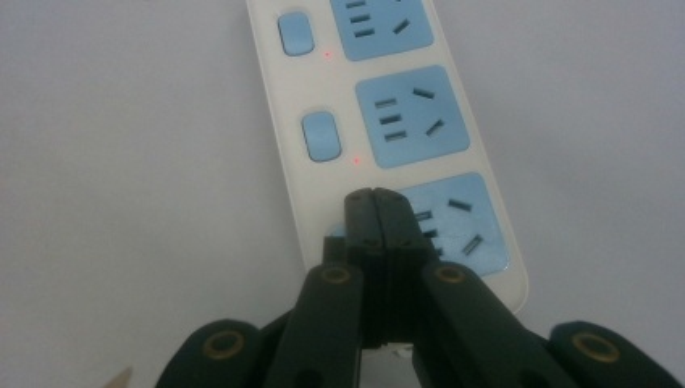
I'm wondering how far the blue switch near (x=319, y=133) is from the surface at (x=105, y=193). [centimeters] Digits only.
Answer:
9.7
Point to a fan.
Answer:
no fan in view
